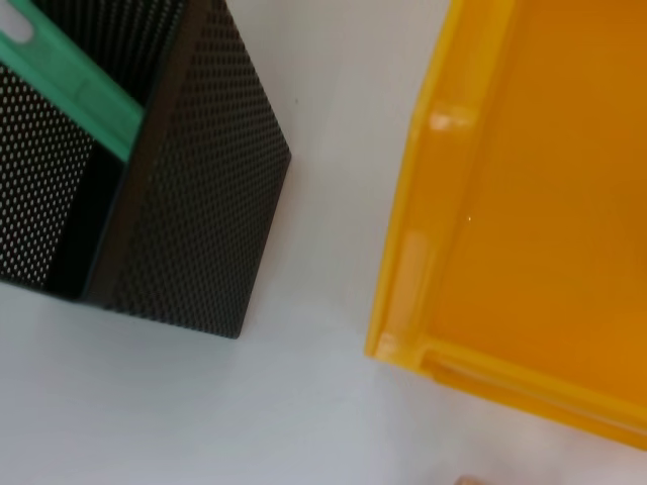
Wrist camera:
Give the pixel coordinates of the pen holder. column 202, row 192
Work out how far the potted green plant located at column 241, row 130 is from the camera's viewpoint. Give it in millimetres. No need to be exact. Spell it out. no potted green plant visible
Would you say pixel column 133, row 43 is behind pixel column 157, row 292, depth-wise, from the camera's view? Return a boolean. true
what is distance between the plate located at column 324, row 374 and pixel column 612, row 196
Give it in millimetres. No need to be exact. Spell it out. not in the image
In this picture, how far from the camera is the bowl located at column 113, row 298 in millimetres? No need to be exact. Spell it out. not found
